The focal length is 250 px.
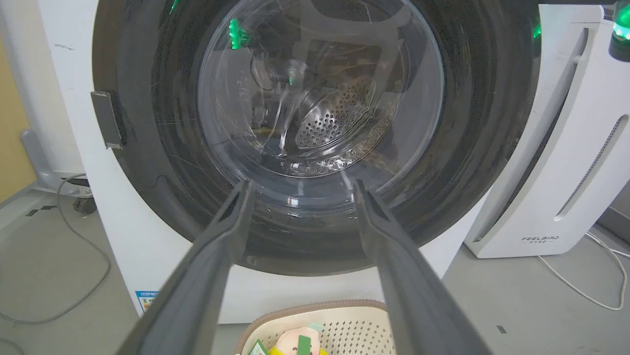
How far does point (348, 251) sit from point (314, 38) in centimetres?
29.6

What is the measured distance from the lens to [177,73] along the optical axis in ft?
0.870

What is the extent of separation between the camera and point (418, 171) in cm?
35.1

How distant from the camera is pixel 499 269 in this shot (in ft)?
2.545

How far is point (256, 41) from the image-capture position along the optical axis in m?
0.284

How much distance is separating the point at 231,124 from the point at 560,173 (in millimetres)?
795

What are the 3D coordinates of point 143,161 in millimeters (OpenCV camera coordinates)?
(-202, -19, 282)

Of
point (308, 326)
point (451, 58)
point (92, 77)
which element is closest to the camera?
point (92, 77)

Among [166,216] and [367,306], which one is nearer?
[166,216]

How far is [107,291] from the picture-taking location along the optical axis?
21.97 inches

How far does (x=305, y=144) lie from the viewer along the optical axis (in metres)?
0.371

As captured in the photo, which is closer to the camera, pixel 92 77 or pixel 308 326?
pixel 92 77

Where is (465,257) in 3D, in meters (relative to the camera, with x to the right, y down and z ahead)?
(0.485, 0.259, 0.809)

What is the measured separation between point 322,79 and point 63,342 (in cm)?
70.2

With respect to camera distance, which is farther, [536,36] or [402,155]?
[402,155]

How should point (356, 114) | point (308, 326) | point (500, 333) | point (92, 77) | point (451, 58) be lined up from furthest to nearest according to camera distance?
point (500, 333) → point (308, 326) → point (356, 114) → point (451, 58) → point (92, 77)

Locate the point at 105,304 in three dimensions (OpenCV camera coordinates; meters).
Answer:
(-0.475, 0.288, 0.534)

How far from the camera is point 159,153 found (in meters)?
0.286

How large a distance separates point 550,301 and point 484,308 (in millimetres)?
225

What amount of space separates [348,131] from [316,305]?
30.4 cm

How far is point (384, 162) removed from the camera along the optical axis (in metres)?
0.383

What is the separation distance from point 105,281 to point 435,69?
32.17 inches

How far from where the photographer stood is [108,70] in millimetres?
232
